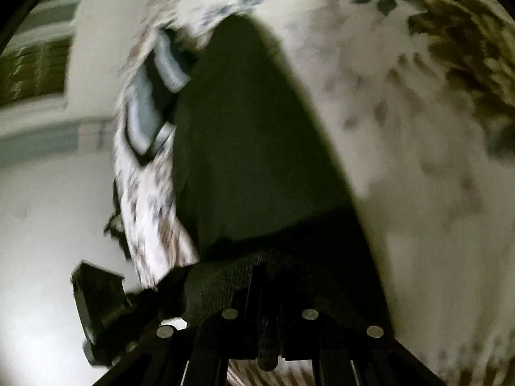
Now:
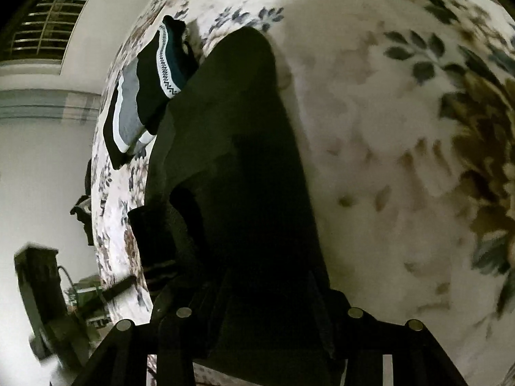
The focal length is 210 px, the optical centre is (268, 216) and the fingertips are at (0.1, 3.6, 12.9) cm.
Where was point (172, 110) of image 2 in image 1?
[183, 100]
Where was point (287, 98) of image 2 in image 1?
[280, 60]
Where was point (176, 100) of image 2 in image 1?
[183, 91]
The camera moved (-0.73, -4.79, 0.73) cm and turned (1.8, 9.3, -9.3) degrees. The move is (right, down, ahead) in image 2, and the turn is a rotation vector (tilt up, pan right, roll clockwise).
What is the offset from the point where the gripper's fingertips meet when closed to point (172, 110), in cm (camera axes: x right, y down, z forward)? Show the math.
In image 1: (183, 100)
Lens distortion: too large to triangulate
Depth ≈ 24.5 cm
Right of the camera ≈ -13.5 cm
Down from the camera ≈ -14.9 cm
Offset = (right, down, depth) − fingertips = (-13.5, -14.9, 24.5) − (0.1, 3.6, 12.9) = (-13.6, -18.5, 11.6) cm
Between the fingers? no
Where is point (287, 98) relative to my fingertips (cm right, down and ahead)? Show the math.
In image 1: (280, 60)
Lens distortion: too large to triangulate
Depth ≈ 17.5 cm
Right of the camera ≈ 1.8 cm
Down from the camera ≈ -11.2 cm
Offset = (right, down, depth) − fingertips = (1.8, -11.2, 17.5) − (0.1, 3.6, 12.9) = (1.7, -14.8, 4.6) cm
Between the fingers? no
